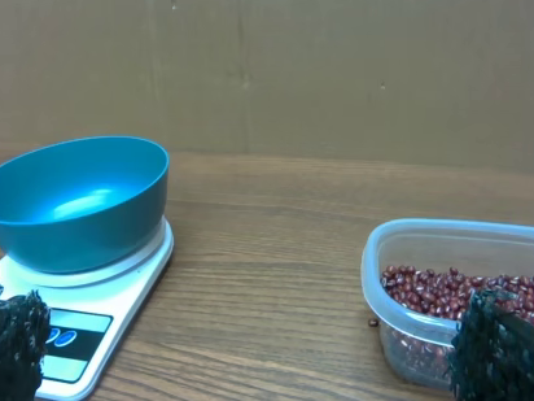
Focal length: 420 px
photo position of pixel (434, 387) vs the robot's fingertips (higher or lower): lower
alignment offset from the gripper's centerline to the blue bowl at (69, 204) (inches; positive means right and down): -7.8, 5.8
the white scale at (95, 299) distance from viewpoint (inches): 13.4
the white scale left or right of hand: left
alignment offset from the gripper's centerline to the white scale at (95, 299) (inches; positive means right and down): -5.2, 6.6
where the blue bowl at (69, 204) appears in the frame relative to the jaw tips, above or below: above
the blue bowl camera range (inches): 17.3
